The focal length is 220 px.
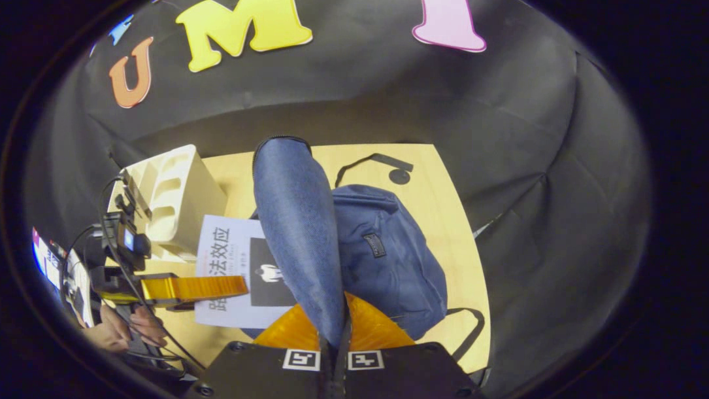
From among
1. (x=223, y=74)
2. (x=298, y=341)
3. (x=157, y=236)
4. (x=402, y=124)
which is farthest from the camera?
(x=402, y=124)

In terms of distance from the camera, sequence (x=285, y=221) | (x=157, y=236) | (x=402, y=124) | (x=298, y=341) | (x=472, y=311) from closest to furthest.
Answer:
(x=298, y=341), (x=285, y=221), (x=157, y=236), (x=472, y=311), (x=402, y=124)

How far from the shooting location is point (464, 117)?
509mm

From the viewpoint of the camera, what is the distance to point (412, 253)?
35.7 cm

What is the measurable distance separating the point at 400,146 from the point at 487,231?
0.639 metres

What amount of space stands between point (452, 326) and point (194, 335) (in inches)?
21.25

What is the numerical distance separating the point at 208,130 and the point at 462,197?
3.008 ft

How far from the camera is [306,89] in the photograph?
0.442 metres

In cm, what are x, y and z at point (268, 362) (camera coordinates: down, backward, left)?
(6.7, -5.1, 2.9)

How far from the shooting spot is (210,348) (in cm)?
25.5

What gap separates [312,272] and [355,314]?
37 millimetres

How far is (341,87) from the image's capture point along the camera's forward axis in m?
0.445

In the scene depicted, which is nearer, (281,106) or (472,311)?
(472,311)

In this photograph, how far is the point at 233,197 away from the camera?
1.675ft

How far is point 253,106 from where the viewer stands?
46.8 cm

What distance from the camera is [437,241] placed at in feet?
1.425

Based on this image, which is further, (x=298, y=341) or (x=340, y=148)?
(x=340, y=148)

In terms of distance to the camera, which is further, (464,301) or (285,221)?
(464,301)

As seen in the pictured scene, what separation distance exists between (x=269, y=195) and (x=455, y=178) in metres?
0.708

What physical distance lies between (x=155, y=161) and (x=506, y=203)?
118.0 centimetres

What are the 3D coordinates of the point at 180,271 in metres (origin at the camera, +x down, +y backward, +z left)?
(0.194, -0.369, 0.426)

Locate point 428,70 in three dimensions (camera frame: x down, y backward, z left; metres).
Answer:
(-0.340, -0.394, -0.179)

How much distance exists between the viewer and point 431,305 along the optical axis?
297mm
